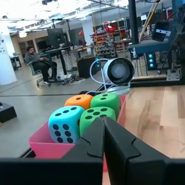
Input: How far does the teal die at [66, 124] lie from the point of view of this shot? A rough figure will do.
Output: 40 centimetres
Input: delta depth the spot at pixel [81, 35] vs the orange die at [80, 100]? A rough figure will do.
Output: 505 centimetres
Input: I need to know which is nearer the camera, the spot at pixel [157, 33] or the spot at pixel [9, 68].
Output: The spot at pixel [157, 33]
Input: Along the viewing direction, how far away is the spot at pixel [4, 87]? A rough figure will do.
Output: 531 centimetres
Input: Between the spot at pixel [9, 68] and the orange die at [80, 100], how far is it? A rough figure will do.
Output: 567 centimetres
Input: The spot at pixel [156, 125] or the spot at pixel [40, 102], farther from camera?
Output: The spot at pixel [40, 102]
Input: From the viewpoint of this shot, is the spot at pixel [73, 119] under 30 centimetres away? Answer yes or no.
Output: No
